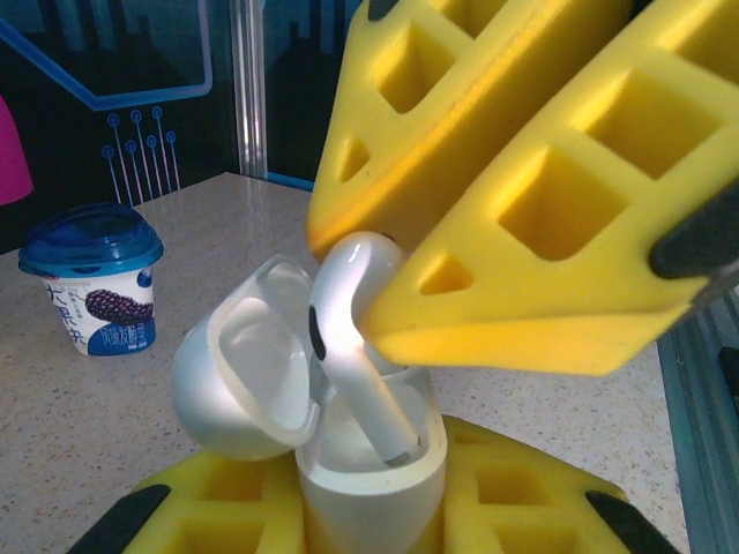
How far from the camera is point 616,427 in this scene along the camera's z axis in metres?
0.36

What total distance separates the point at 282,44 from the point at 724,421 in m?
0.78

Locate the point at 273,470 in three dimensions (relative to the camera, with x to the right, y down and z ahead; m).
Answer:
(-0.014, 0.029, 0.066)

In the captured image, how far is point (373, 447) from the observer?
0.190ft

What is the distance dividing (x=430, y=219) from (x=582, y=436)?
1.126 ft

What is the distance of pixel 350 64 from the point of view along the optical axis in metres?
0.07

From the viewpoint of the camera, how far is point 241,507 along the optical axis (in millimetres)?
57

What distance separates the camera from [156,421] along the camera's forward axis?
33.1cm

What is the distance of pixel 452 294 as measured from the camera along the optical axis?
0.172 feet

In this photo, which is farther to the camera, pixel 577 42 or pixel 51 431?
pixel 51 431

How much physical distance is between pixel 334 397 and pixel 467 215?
0.106 feet

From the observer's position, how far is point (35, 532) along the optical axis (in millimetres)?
257

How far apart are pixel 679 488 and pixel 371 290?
1.222 feet

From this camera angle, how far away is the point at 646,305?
4.2 centimetres

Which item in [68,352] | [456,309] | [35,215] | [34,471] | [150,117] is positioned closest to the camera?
[456,309]

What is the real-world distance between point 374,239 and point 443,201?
1.6 cm

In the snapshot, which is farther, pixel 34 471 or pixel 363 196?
pixel 34 471

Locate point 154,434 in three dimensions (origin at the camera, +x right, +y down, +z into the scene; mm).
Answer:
(-155, 114, 320)

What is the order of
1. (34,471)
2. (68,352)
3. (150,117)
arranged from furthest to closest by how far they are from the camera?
(150,117) > (68,352) > (34,471)

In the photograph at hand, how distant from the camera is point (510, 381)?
0.40 metres

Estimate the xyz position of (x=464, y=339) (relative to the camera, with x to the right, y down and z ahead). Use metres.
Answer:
(0.012, 0.008, 0.055)

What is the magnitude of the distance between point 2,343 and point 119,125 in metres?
0.35

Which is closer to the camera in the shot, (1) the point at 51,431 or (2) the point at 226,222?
(1) the point at 51,431
